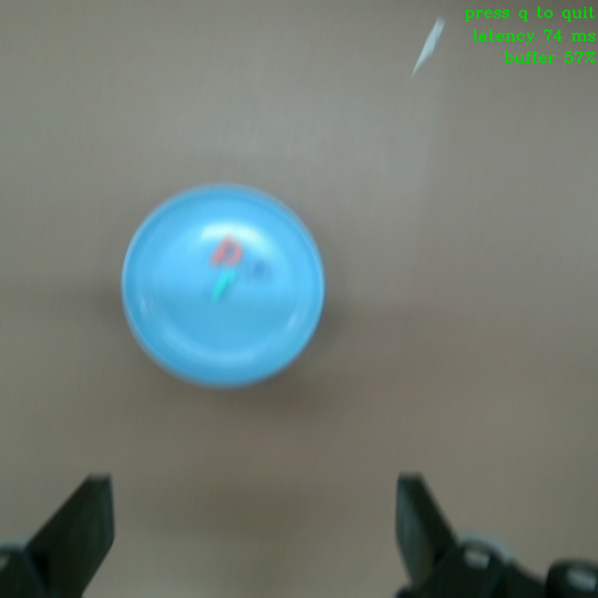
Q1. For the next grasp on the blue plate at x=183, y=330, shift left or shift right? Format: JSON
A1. {"value": "left"}

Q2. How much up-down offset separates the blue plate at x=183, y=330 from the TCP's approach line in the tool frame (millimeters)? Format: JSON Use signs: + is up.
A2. {"up_mm": 6}

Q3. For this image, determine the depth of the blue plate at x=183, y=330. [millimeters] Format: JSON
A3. {"value_mm": 498}

